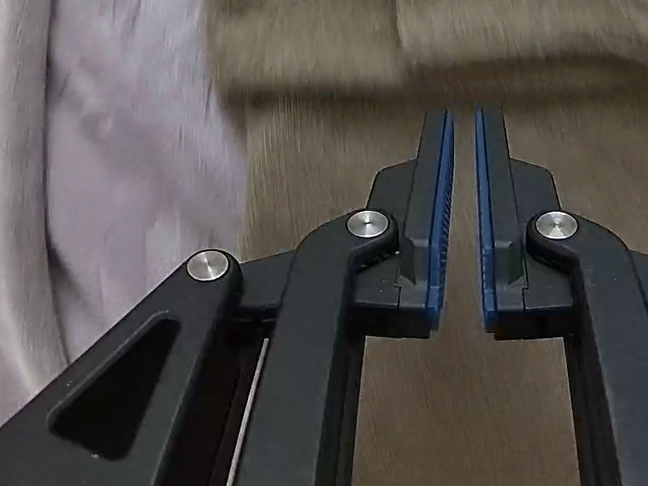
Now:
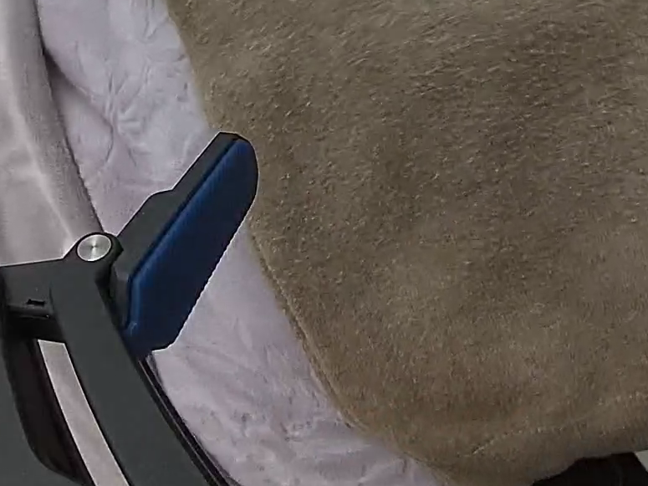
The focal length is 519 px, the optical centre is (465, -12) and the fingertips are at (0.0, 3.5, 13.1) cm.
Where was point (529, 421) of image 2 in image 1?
out of view
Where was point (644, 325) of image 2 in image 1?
out of view
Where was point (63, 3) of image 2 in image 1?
[85, 207]
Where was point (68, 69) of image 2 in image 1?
[80, 282]
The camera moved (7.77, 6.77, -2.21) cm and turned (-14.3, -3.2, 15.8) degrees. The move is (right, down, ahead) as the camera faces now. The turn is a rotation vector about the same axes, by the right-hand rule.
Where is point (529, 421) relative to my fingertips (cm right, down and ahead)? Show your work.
Match in image 1: out of view, so can't triangulate
Estimated depth ≈ 16.9 cm
Right of the camera ≈ 2.8 cm
Down from the camera ≈ 19.3 cm
From the fingertips = (right, down, depth) − fingertips = (2.8, 19.3, 16.9) − (0.0, 3.5, 13.1) = (2.8, 15.8, 3.8) cm
Between the fingers? no
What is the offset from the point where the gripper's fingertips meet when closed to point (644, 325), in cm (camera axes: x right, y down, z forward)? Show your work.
Match in image 1: out of view, so can't triangulate
Estimated depth ≈ 16.8 cm
Right of the camera ≈ 7.2 cm
Down from the camera ≈ 13.7 cm
From the fingertips = (right, down, depth) − fingertips = (7.2, 13.7, 16.8) − (0.0, 3.5, 13.1) = (7.2, 10.2, 3.7) cm
Between the fingers? no
